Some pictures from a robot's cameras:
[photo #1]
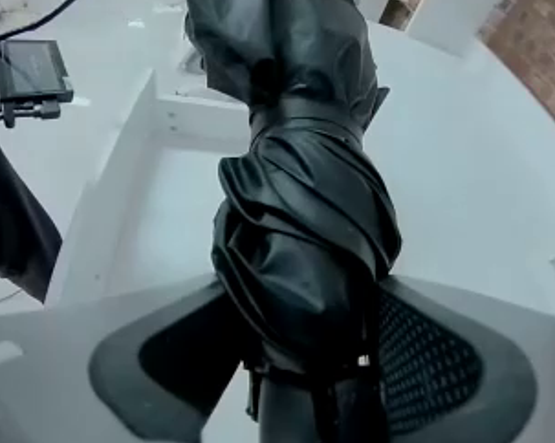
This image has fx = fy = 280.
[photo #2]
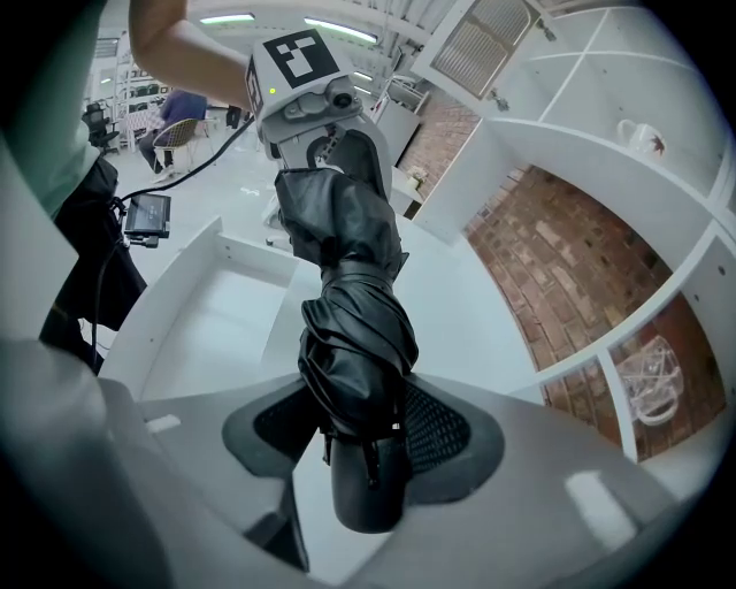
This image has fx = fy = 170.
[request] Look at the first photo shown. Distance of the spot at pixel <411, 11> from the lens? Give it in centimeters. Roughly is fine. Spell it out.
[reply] Ninety-seven centimetres
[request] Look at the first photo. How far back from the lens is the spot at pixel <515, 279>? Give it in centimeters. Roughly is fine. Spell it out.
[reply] Thirty-one centimetres
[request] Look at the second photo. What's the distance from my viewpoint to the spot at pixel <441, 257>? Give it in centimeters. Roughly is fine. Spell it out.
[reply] Sixty-three centimetres
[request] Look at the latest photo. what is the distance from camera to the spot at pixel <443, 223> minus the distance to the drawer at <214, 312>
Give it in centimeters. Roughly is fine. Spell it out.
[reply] Forty centimetres
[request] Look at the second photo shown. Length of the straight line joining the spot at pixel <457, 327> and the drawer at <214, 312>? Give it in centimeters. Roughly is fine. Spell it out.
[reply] Fifty-seven centimetres
